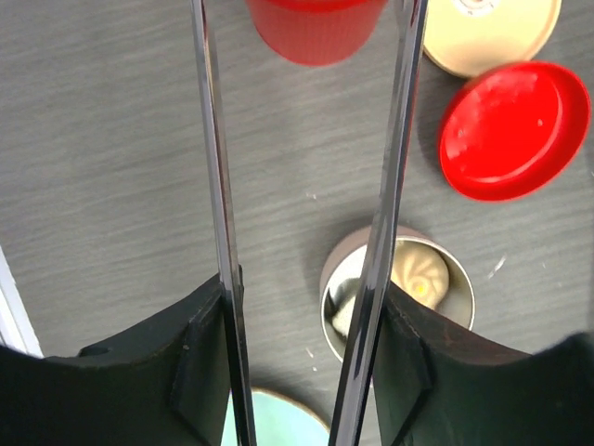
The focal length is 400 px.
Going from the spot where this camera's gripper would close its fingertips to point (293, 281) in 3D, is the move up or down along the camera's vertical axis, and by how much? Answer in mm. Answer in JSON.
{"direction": "down", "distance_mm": 33}

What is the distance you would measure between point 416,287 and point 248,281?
0.145m

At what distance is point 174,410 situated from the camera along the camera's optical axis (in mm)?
71

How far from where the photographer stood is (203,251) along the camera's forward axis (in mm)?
356

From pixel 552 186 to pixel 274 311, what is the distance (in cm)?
26.8

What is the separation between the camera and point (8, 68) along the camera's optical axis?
0.332 metres

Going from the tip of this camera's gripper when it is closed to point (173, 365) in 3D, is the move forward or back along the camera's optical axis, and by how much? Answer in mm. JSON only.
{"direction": "back", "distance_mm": 79}

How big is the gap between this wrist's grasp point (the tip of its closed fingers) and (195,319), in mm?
62

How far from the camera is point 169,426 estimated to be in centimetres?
6.9

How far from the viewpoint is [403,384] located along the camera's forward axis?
81 mm

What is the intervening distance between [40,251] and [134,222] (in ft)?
0.296

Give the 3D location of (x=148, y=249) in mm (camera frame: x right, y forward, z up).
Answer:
(-131, 357, -23)

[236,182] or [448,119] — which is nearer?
[448,119]

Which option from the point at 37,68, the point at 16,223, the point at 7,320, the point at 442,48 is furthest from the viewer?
the point at 7,320

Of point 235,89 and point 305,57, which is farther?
point 235,89

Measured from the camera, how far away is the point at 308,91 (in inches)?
12.98

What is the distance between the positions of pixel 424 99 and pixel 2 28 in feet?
1.138

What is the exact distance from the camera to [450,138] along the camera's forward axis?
12.26 inches

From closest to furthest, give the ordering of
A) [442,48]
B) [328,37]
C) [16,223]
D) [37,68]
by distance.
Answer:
[328,37], [442,48], [37,68], [16,223]

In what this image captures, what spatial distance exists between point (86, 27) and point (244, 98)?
137 mm

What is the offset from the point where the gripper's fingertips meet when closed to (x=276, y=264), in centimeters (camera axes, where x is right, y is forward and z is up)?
(-2.0, 20.8, -1.8)

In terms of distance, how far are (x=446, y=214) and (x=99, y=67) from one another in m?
0.315

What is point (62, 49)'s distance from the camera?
329mm

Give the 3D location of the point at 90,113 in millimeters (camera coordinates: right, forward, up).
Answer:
(-172, 337, 91)

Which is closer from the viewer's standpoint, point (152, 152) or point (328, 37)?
point (328, 37)

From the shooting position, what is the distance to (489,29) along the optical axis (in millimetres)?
308

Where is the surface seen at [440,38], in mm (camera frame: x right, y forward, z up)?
(112, 308, 144)
